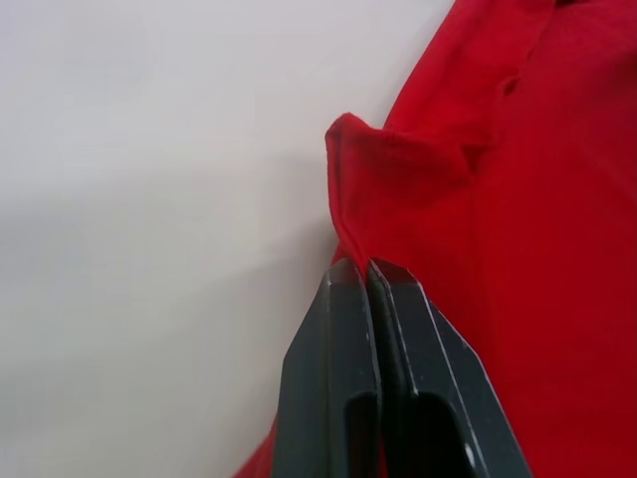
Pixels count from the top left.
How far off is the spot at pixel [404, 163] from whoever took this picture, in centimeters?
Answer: Its depth is about 12.3 cm.
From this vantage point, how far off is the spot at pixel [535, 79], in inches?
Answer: I'd say 6.8 in.
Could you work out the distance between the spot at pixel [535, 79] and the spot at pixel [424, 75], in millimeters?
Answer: My estimate is 53 mm.
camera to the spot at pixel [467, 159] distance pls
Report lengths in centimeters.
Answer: It's about 13.9 cm away.
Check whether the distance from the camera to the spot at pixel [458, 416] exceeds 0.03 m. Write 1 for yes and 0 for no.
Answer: 1
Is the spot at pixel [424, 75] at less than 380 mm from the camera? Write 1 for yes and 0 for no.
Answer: 1
